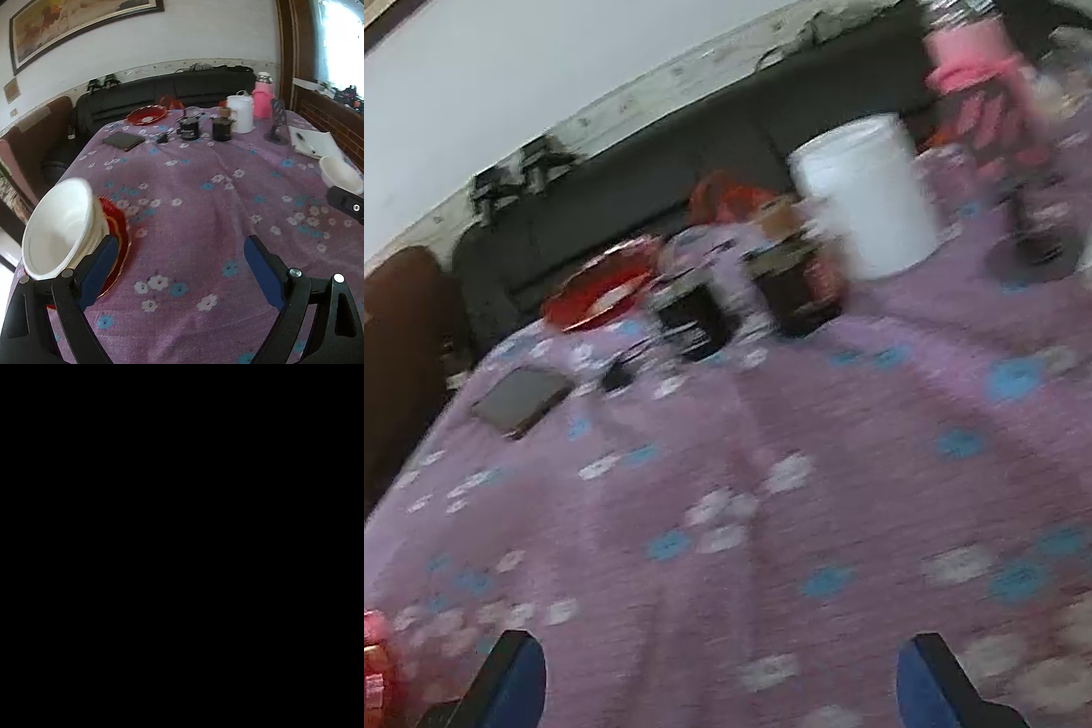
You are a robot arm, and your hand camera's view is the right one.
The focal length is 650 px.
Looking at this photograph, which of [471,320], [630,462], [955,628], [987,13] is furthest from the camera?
[471,320]

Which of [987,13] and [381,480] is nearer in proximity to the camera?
[987,13]

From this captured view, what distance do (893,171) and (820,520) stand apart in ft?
0.893

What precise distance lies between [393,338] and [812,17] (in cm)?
143.7

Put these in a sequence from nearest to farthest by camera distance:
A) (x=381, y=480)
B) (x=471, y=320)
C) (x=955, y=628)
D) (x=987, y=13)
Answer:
1. (x=955, y=628)
2. (x=987, y=13)
3. (x=381, y=480)
4. (x=471, y=320)

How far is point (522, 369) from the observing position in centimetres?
70.0

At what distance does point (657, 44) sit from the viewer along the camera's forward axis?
5.314ft

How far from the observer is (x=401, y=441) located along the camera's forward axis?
1521mm

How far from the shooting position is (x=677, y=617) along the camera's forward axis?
0.285m

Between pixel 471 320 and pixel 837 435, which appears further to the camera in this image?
pixel 471 320

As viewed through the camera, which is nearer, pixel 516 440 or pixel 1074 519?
pixel 1074 519

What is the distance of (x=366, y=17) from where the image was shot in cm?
155.5

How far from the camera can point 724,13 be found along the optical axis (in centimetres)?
156.2

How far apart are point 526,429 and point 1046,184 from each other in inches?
18.59

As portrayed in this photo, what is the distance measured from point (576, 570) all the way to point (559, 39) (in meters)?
1.692

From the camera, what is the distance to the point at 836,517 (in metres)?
0.293

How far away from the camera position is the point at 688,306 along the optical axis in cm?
49.7

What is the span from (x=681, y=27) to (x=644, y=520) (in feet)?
5.245

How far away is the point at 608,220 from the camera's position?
5.313 feet

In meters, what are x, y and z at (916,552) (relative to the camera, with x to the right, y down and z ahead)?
(0.080, 0.078, 0.256)

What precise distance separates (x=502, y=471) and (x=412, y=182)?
5.655 feet

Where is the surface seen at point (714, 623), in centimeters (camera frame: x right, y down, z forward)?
(-0.6, 11.6, 27.1)

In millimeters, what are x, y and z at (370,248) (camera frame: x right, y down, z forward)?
(-1231, -450, 1982)
